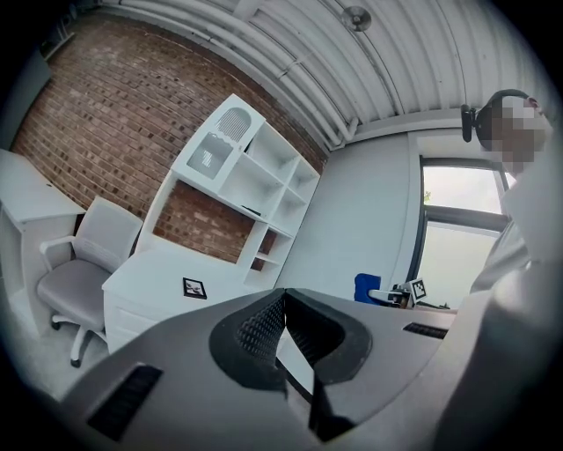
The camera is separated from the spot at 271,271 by 111.5 cm.
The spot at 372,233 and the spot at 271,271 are 93.7 cm apart.
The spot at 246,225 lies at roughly 118.8 cm from the camera.
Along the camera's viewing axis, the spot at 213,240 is 102.6 cm out.
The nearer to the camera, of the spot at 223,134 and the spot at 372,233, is the spot at 223,134.
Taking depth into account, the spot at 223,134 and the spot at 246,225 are 76.1 cm apart.
